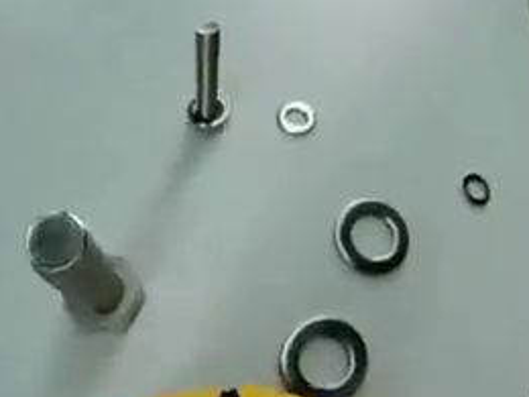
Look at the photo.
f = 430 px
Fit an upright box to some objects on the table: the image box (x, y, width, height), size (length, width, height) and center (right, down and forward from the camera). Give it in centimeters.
- thin silver bolt: [195, 22, 25, 100], [0.9, 0.9, 6.0], [-2.5, -4.9, 18.0] cm
- large silver bolt: [187, 22, 43, 108], [1.8, 1.2, 6.0], [-2.3, -5.1, 18.2] cm

